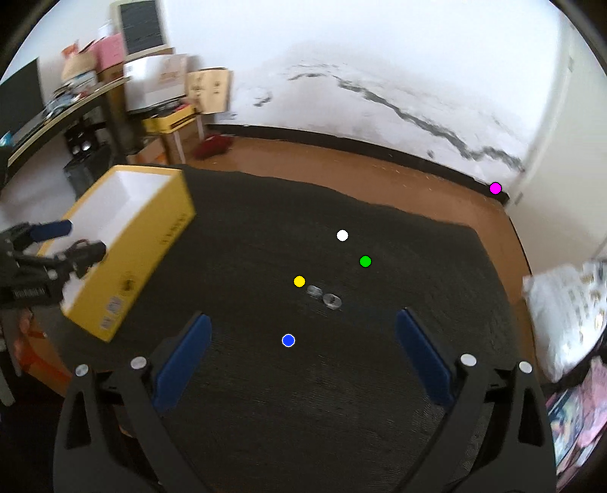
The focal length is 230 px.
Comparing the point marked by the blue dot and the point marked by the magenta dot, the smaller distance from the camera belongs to the point marked by the blue dot.
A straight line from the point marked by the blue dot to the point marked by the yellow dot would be 0.095 meters long.
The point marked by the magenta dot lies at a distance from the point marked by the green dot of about 1.704 meters.
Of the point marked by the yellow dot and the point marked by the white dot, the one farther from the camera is the point marked by the white dot.
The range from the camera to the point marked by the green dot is 0.384 meters.
